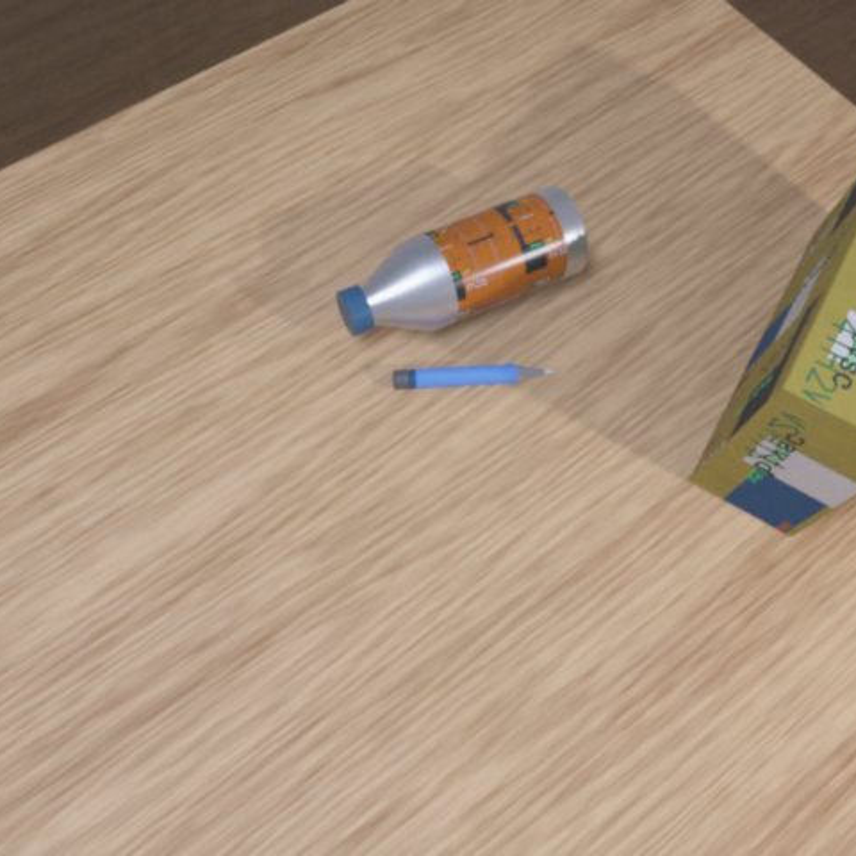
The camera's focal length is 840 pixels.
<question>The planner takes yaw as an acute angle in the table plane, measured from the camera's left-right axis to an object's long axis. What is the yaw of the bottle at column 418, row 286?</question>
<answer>About 27°.</answer>
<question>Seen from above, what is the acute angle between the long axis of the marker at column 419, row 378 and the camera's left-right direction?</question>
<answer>About 5°.</answer>
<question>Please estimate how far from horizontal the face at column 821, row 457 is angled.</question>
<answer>About 90°.</answer>
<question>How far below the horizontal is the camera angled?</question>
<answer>About 65°.</answer>
